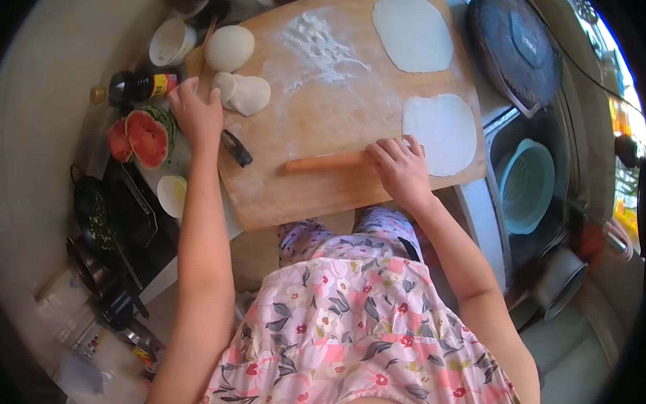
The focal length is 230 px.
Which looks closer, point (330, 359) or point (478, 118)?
point (330, 359)

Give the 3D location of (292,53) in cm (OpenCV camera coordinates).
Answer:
(-5.3, -27.6, 34.8)

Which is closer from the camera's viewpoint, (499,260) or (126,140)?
(126,140)

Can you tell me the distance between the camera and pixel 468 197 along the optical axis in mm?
462

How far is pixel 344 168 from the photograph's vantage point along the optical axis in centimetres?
41.5

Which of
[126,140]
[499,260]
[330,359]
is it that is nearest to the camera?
[330,359]

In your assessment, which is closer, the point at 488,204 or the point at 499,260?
the point at 488,204

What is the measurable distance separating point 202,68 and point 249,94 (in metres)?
0.13

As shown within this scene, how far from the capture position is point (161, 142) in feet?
1.26

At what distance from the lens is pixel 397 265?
0.921 feet

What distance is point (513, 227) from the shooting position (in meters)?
0.60

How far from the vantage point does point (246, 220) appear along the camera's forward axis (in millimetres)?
486

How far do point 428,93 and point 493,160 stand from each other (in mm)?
375

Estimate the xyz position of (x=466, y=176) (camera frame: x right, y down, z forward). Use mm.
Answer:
(306, -55, 405)

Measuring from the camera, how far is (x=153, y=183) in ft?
1.70

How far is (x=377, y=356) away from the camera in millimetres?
174

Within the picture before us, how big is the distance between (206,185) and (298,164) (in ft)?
0.58

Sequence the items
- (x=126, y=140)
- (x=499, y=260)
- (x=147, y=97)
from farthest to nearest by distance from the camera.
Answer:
(x=499, y=260)
(x=126, y=140)
(x=147, y=97)

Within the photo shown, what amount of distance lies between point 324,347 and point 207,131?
0.32 metres

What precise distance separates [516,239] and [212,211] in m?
0.96

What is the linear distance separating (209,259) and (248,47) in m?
0.37

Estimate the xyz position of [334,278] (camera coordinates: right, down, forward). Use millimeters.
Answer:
(14, 95, 270)

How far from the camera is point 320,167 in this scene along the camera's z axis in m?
0.41
